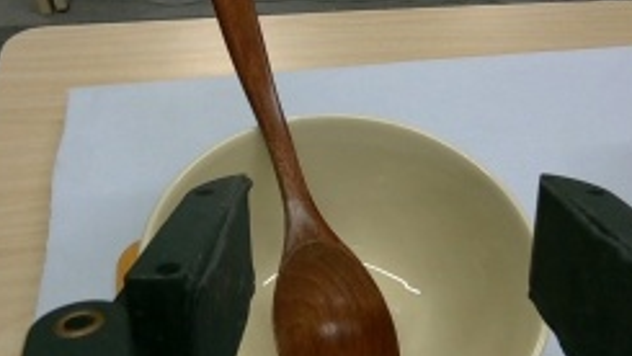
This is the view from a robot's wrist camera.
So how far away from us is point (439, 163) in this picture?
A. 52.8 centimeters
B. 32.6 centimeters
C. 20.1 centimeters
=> C
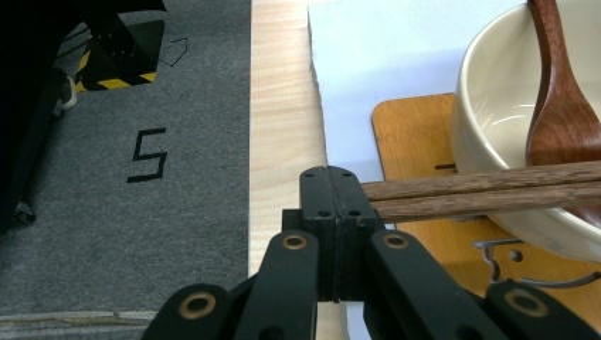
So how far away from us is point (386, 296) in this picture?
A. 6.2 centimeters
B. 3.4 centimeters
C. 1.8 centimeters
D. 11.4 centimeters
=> A
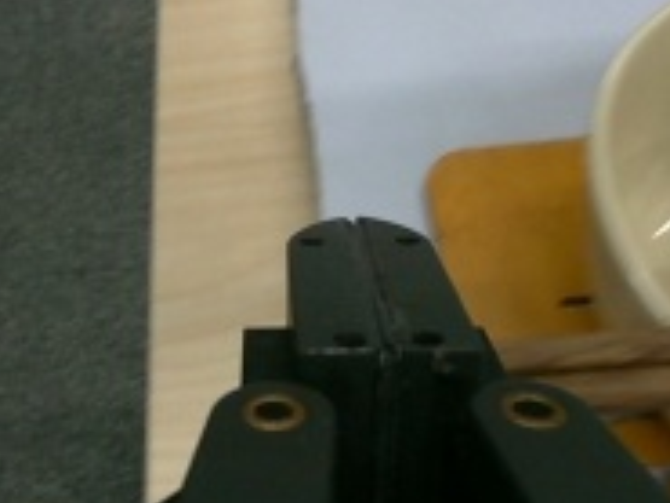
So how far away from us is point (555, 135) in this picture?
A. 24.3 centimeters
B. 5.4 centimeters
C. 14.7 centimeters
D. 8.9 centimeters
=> A
